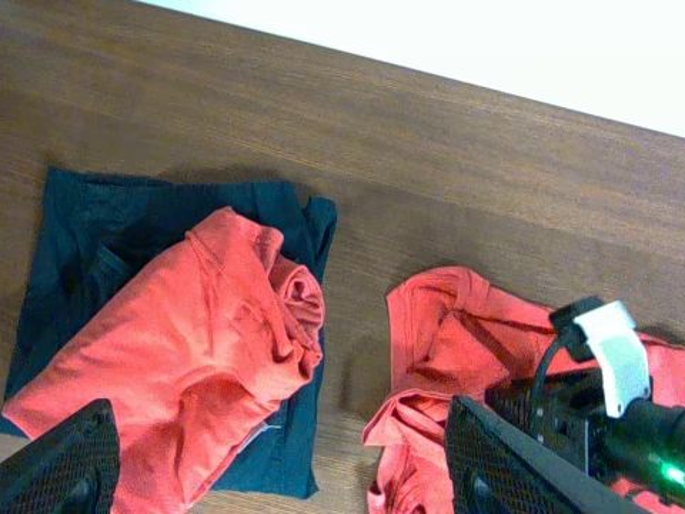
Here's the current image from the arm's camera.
the orange garment located at (196, 350) left-right relation to gripper ... left
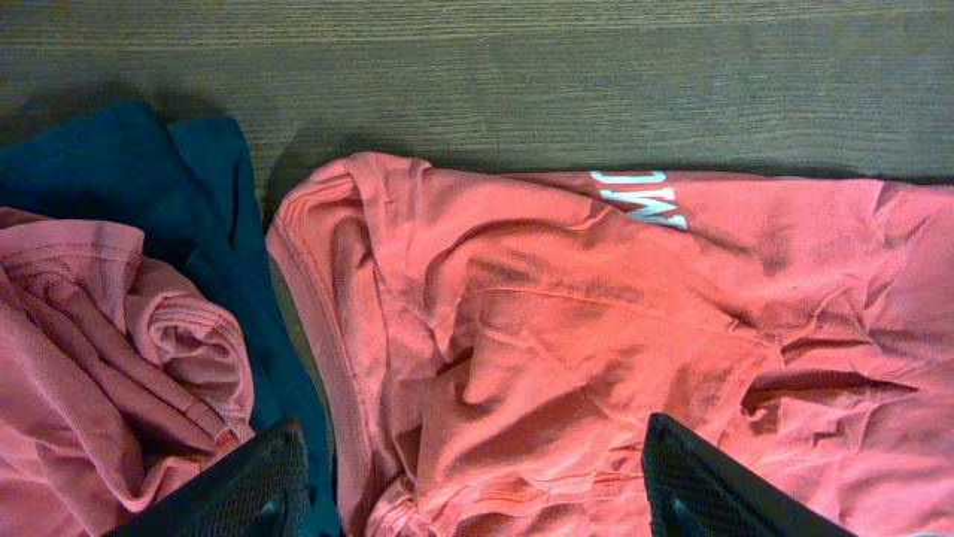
the orange garment located at (538, 306) left-right relation to gripper ... right
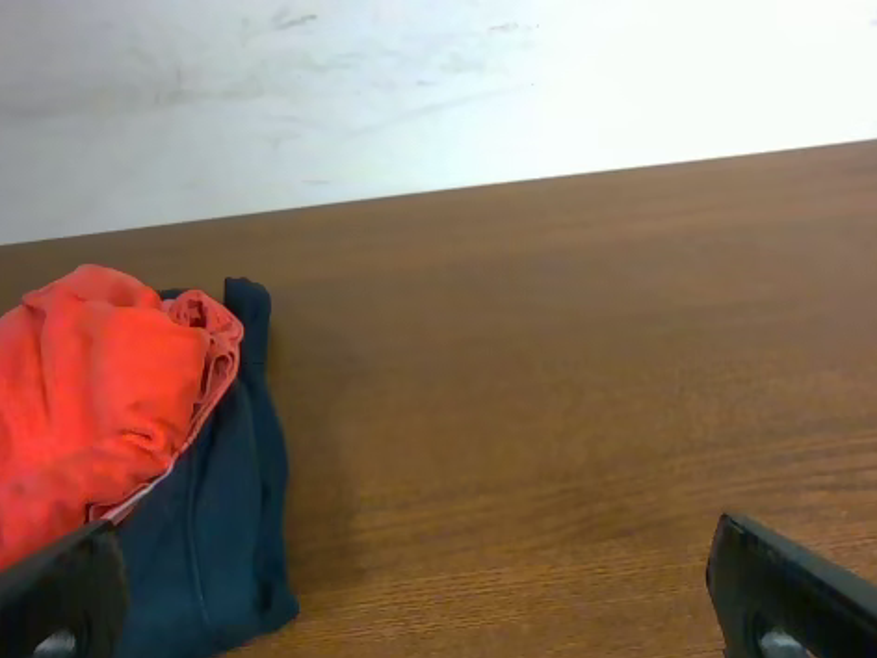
the black garment located at (203, 528) left-right relation to gripper ... left
